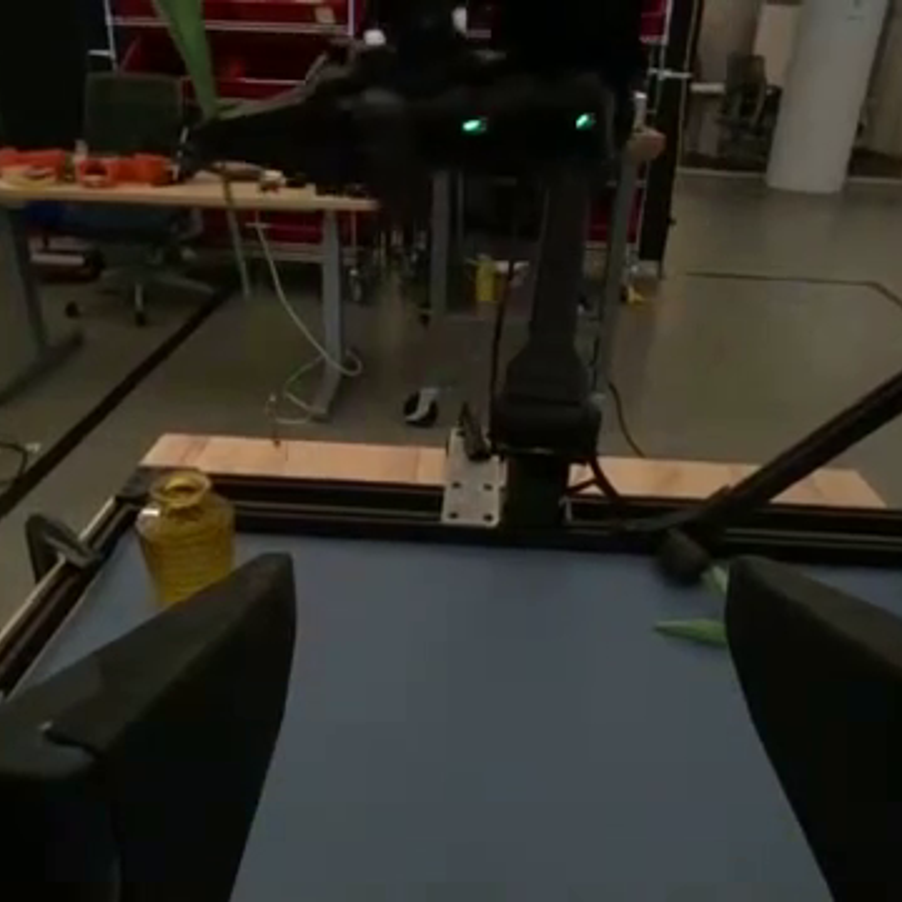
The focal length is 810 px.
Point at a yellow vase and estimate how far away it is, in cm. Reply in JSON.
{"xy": [184, 532], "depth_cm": 59.1}
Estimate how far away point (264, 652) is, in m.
0.090
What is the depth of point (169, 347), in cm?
347.4
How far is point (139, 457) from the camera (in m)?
2.616
